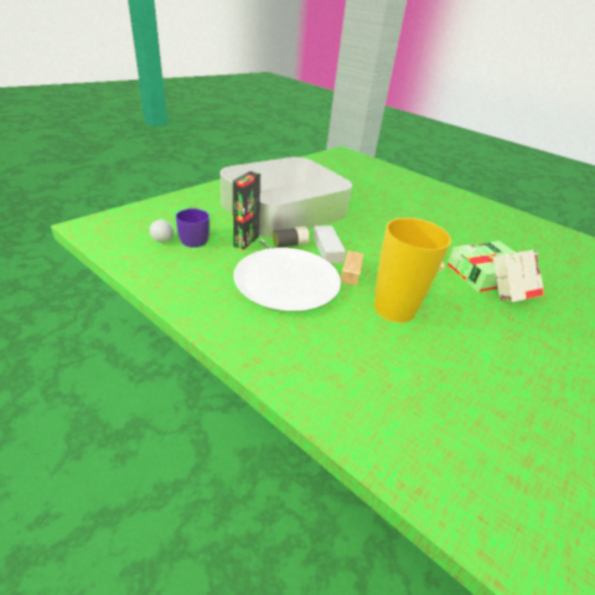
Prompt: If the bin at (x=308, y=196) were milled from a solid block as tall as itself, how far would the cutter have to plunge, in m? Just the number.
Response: 0.067

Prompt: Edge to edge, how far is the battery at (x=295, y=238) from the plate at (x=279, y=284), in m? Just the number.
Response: 0.011

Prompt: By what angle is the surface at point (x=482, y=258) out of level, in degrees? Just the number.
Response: 0

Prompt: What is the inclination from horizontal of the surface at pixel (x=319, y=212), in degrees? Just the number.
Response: 90

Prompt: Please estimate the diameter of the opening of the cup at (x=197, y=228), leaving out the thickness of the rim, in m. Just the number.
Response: 0.054

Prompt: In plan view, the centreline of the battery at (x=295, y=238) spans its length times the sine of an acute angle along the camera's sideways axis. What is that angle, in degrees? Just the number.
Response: 64

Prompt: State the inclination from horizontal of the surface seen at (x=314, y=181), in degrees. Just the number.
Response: 89

